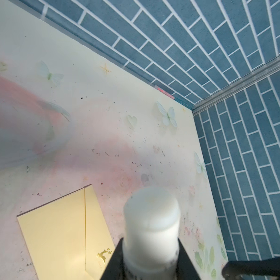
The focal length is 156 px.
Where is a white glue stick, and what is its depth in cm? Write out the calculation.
Pixel: (151, 218)
Opposite edges: (124, 232), (178, 234)
Size in pixels = √((178 − 124)² + (234 − 232)²) = 54 px
Real size ≈ 2.1 cm
Depth = focal length × real size ÷ size in pixels = 156 × 2.1 ÷ 54 = 6.1 cm
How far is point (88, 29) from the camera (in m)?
0.382
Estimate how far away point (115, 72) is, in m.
0.423
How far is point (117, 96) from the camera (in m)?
0.403
